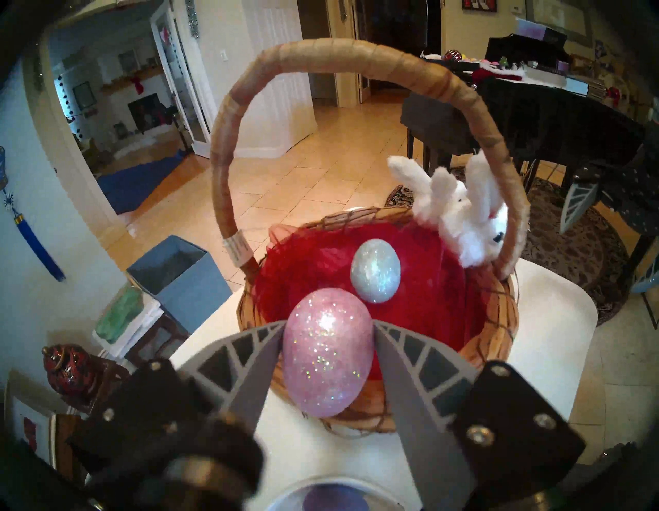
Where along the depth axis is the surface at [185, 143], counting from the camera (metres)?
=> about 3.552 metres
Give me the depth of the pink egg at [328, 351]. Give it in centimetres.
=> about 10.6 centimetres
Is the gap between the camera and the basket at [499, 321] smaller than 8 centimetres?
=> no
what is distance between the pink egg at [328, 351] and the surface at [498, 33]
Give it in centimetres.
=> about 307.5 centimetres
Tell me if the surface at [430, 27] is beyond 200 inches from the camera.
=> no
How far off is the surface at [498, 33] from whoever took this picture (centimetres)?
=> about 176.0 centimetres
